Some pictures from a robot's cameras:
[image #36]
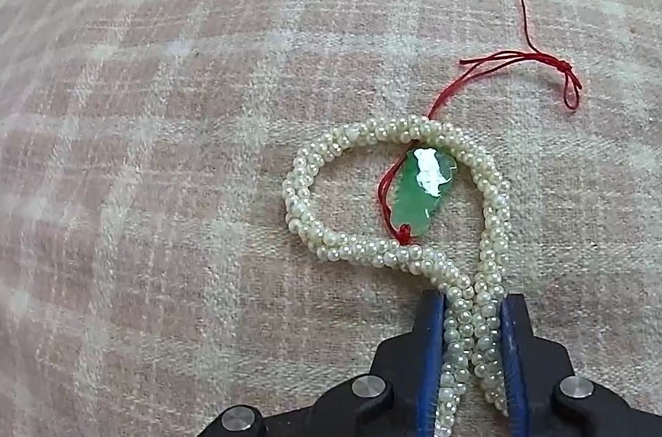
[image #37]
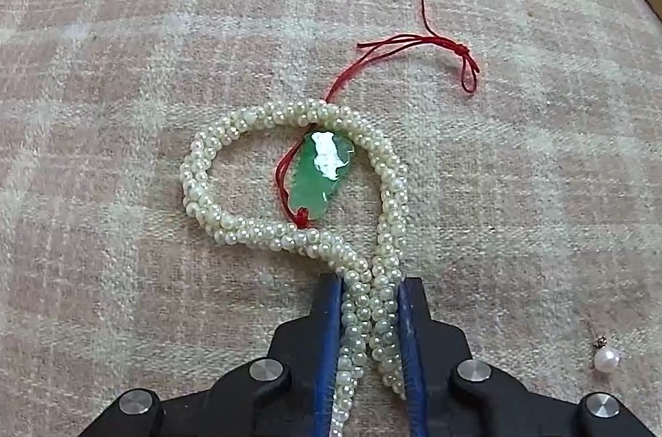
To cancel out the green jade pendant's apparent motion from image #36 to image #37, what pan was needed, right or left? left
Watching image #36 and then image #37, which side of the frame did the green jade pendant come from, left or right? right
